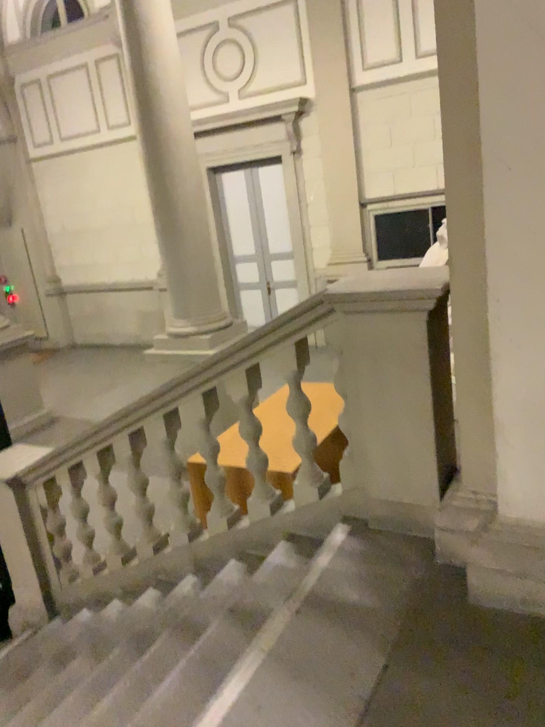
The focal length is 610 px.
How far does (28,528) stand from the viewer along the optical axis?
12.7 ft

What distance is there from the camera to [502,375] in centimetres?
183

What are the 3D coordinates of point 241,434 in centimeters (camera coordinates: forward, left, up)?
(285, 14, -37)

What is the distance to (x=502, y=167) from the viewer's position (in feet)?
5.50

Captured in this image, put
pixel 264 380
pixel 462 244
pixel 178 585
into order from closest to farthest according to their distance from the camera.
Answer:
pixel 462 244 → pixel 264 380 → pixel 178 585

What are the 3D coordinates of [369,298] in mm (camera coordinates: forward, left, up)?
(2238, -361, 212)

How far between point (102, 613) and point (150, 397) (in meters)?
1.31

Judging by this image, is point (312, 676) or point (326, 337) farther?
point (326, 337)

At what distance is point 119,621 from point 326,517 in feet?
4.19

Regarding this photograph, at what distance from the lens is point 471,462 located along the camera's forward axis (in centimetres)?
208

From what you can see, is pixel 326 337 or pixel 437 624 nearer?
pixel 437 624

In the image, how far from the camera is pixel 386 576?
223 cm

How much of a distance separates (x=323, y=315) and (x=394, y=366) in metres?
0.35

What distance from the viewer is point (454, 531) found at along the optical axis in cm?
219

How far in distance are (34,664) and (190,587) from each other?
0.95 meters

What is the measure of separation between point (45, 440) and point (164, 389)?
175cm

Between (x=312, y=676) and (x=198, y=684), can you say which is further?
(x=198, y=684)

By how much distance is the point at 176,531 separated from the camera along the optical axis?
11.7 feet

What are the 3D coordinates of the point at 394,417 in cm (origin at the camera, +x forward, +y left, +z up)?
(234, -48, -24)

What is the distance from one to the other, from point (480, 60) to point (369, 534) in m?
1.79

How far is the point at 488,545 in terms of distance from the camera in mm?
2014

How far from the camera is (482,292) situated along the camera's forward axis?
1.86m

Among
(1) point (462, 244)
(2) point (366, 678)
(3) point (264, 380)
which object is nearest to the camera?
(2) point (366, 678)
